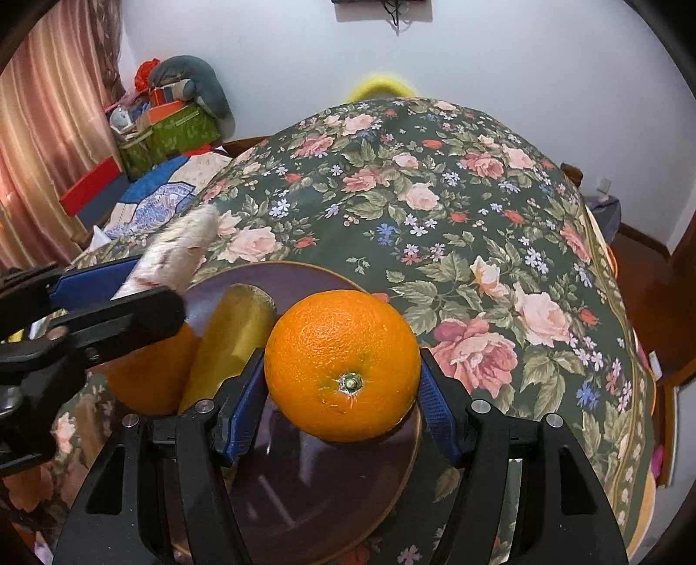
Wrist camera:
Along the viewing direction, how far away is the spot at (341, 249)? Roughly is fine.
The spot at (341, 249) sits about 22 cm away.
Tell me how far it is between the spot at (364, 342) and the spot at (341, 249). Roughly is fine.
It's about 14 cm.
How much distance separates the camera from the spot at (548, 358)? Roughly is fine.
Depth: 13 cm.
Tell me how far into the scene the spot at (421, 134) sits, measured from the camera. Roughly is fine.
That's 34 cm.
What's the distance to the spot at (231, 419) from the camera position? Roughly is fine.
It's about 7 cm away.
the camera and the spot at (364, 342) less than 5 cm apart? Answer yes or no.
no
